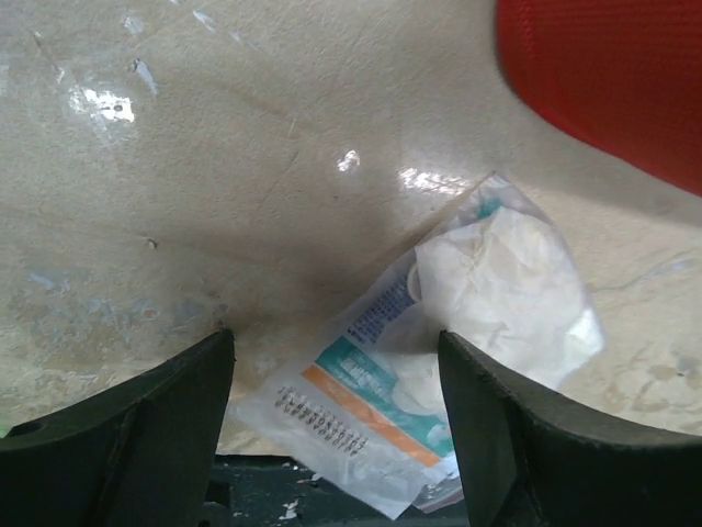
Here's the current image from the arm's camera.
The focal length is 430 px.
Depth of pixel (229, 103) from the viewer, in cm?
Roughly 11.1 cm

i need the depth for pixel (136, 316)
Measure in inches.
Roughly 5.4 in

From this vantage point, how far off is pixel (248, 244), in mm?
Roughly 133 mm

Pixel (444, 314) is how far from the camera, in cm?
Roughly 14.7 cm

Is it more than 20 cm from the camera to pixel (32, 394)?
No

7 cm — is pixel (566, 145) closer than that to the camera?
No

